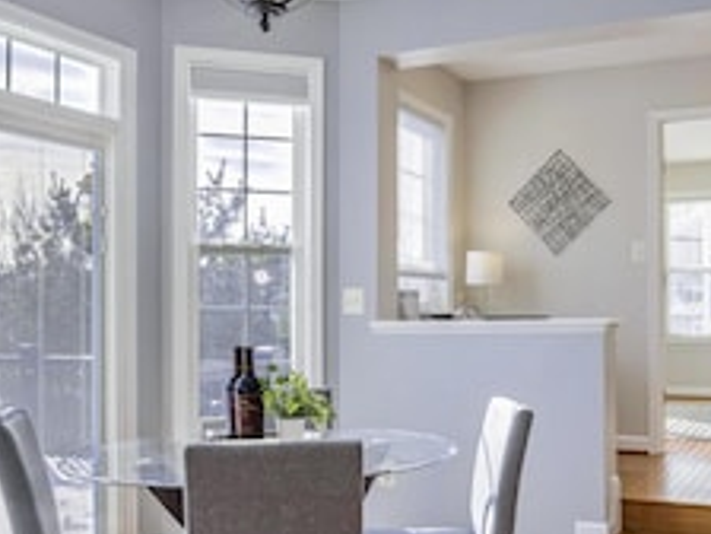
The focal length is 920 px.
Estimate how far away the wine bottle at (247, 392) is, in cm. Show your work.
Edge pixels: (247, 345), (247, 438)
Real span ≈ 28.3 cm
Apparent span = 438 − 345 = 93 px
Depth = focal length × real span / apparent span = 920 × 28.3 / 93 = 280.0 cm
